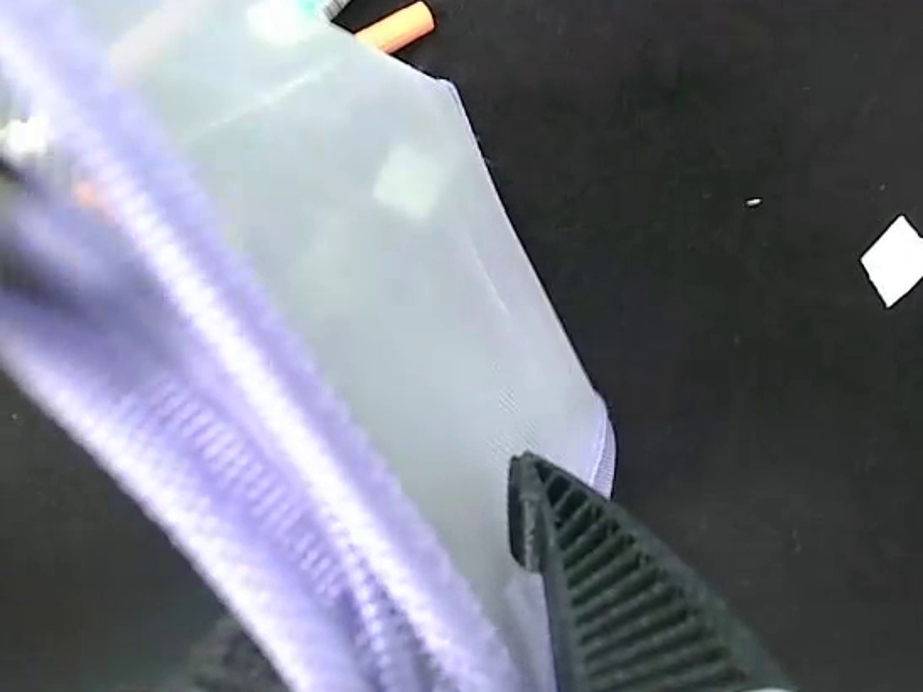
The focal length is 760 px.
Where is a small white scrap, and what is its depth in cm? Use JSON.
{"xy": [898, 260], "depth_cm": 27.2}
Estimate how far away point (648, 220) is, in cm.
26.6
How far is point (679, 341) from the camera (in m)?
0.271
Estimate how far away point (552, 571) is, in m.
0.107
